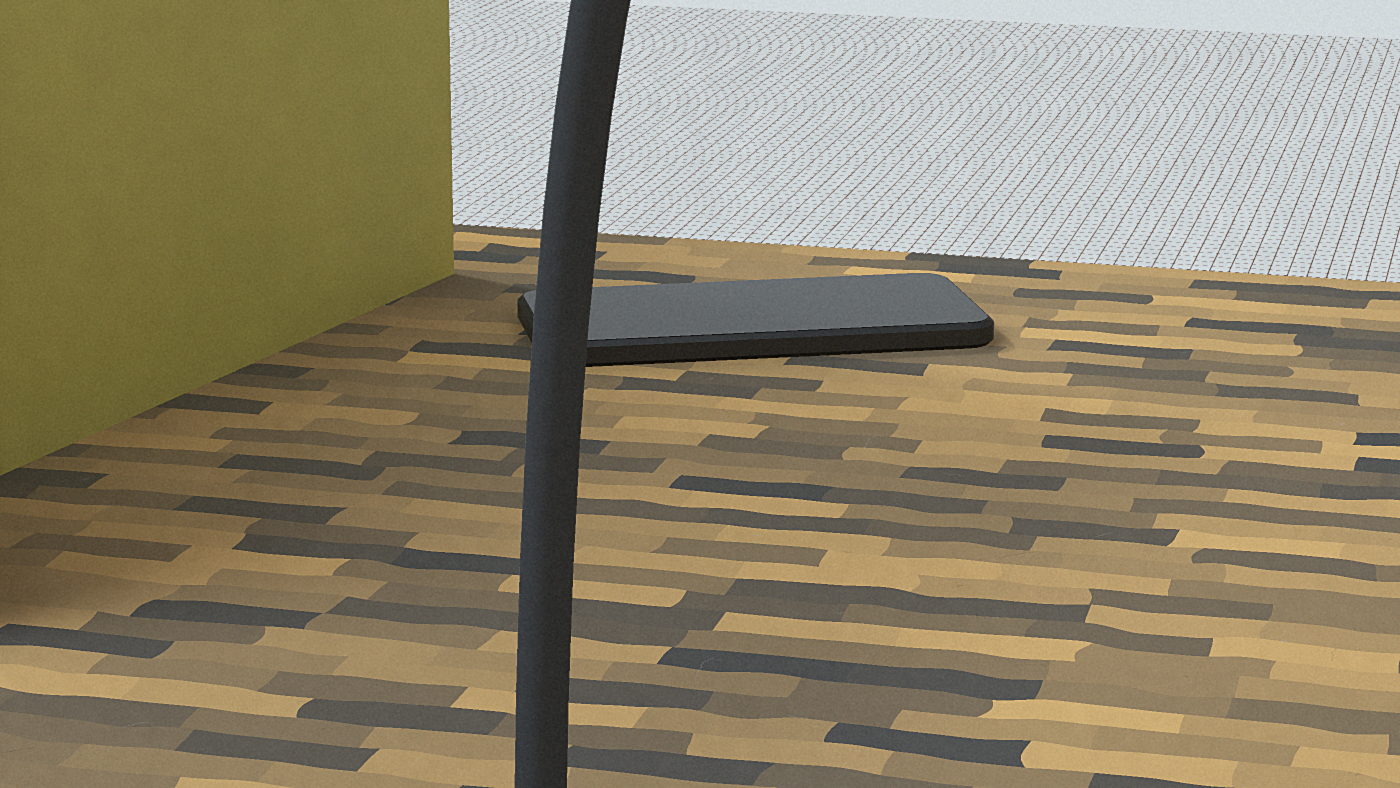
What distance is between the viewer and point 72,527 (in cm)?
85.1

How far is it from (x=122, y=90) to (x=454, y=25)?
4.50 meters

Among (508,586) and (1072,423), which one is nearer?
(508,586)

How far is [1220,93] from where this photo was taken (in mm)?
4834

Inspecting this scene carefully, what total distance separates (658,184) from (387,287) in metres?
3.17

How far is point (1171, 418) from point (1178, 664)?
201mm

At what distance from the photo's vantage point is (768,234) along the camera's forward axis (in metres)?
3.96

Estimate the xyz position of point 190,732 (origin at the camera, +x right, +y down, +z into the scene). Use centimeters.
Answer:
(-10.9, 7.3, 71.6)

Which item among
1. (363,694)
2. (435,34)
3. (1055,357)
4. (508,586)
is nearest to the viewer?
(363,694)

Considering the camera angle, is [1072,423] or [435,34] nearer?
[1072,423]

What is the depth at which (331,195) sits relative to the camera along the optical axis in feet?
3.39

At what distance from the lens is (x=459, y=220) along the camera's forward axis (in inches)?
158.77

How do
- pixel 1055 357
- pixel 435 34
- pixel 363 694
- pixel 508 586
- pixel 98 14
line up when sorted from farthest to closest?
pixel 435 34 → pixel 1055 357 → pixel 98 14 → pixel 508 586 → pixel 363 694

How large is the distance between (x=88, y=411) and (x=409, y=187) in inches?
7.20

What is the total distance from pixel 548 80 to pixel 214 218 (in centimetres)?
396.9

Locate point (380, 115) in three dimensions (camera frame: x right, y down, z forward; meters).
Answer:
(-0.101, -0.088, 1.055)

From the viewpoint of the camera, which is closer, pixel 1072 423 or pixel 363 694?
pixel 363 694

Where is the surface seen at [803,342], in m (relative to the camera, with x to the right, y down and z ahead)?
(0.031, -0.016, 1.009)

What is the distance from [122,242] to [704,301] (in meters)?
0.20

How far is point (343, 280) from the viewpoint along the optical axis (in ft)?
3.43

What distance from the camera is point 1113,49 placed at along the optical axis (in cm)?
518.4

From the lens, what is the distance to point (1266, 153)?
4425mm

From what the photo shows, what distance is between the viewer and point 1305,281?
1.10m
